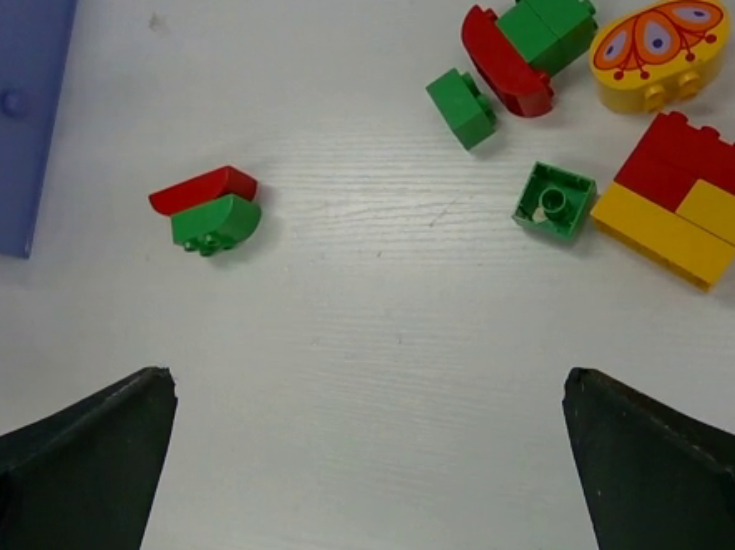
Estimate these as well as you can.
> If the gripper were moved 0.1 metres forward, would its fingertips pass beyond the square green lego seen at x=557, y=196?
(A) Yes (B) No
B
> Considering only the vertical axis of the image, is the red lego seen at x=524, y=88 down or up from the square green lego seen at x=557, y=196?
(A) down (B) up
B
> Is a 0.1 metres forward movement of the gripper going to overshoot the red lego seen at x=524, y=88 with the fingertips?
(A) No (B) Yes
A
> In the frame, are the gripper jaws left or right of the square green lego seen at x=557, y=196?
(A) right (B) left
B
> Which side should the gripper move toward to increase its distance from the red lego seen at x=524, y=88?
(A) right (B) left
B
